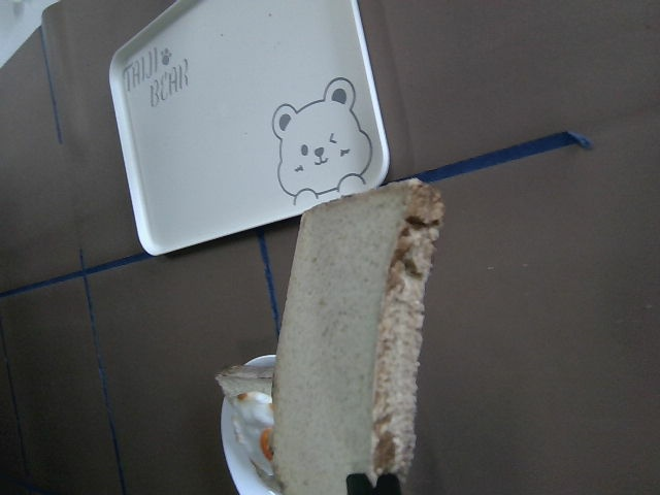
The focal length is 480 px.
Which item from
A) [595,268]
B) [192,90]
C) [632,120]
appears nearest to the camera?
[632,120]

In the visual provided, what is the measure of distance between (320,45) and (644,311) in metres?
0.335

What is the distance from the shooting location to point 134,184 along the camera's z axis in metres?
0.628

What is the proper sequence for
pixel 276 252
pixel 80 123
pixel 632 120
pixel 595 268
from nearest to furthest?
pixel 632 120 → pixel 595 268 → pixel 276 252 → pixel 80 123

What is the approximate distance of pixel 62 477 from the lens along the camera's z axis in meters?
0.864

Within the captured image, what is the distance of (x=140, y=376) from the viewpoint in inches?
26.46

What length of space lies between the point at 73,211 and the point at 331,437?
0.755m

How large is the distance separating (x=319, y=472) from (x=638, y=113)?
29.5 cm

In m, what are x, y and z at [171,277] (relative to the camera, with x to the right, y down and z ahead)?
(-0.203, 0.041, 0.608)

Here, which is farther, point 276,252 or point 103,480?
point 103,480

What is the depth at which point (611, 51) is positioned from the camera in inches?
11.95

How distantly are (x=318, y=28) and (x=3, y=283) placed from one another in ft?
2.907

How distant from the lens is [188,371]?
603mm

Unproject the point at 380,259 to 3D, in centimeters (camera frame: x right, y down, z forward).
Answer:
(1.3, 0.4, 13.0)

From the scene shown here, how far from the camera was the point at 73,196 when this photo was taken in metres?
0.752

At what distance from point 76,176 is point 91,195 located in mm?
51

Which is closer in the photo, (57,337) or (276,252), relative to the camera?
(276,252)

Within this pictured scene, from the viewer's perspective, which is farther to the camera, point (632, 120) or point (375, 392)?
point (632, 120)

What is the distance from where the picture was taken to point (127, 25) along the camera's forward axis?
624 millimetres

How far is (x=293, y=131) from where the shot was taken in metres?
0.463

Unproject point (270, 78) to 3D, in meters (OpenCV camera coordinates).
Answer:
(-0.061, -0.167, 0.477)

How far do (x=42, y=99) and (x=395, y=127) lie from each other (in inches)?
26.80

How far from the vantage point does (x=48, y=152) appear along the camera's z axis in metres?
0.792
